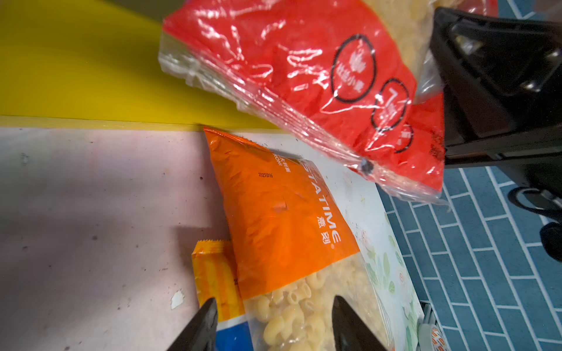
Need to know the nearer one: point <199, 18> or point <349, 190>.
a) point <199, 18> b) point <349, 190>
a
Need to know the nearer one: point <372, 263> or point <451, 121>.
a) point <451, 121> b) point <372, 263>
a
Need to know the nearer one: point <258, 71> or point <187, 154>.
a) point <187, 154> b) point <258, 71>
b
